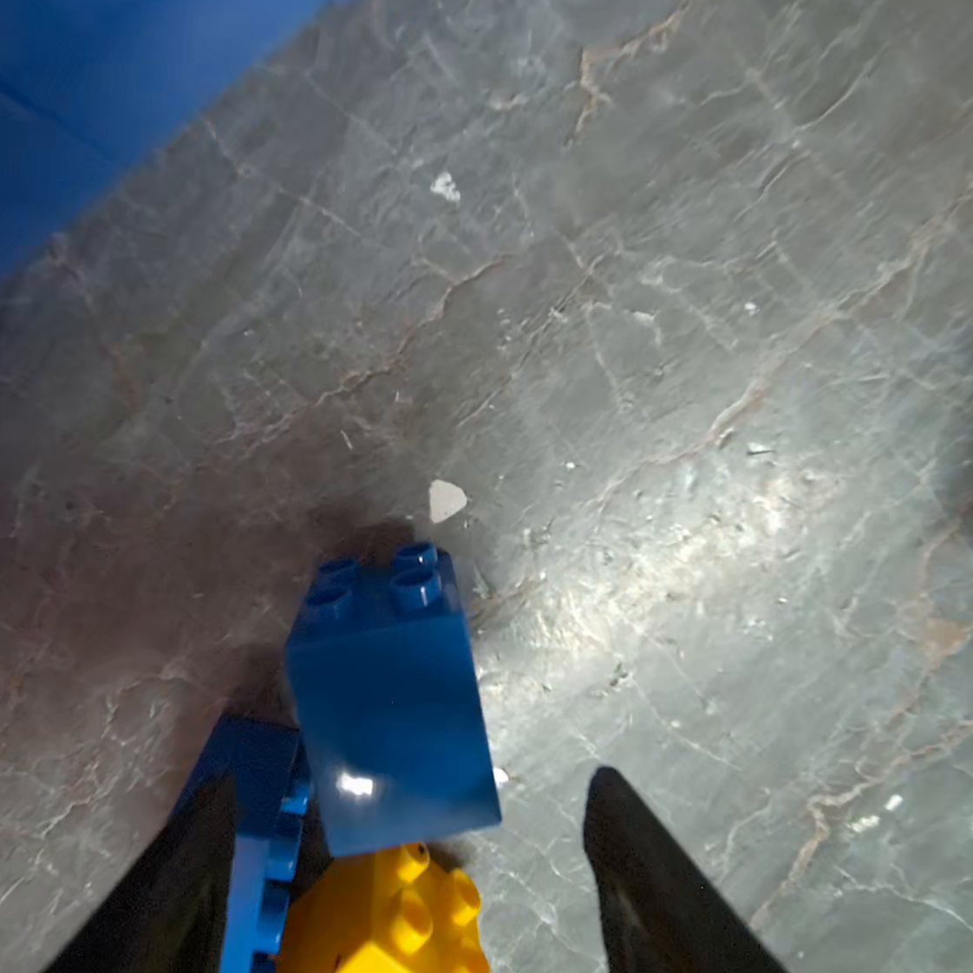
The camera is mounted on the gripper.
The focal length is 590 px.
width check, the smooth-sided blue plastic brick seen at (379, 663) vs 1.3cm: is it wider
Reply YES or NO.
YES
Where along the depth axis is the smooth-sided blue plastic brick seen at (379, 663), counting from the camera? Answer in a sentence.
From the lens, the smooth-sided blue plastic brick seen at (379, 663) is about 10.0cm away.
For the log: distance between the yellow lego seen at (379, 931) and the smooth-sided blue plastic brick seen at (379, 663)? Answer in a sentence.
The distance from the yellow lego seen at (379, 931) to the smooth-sided blue plastic brick seen at (379, 663) is 5.4cm.
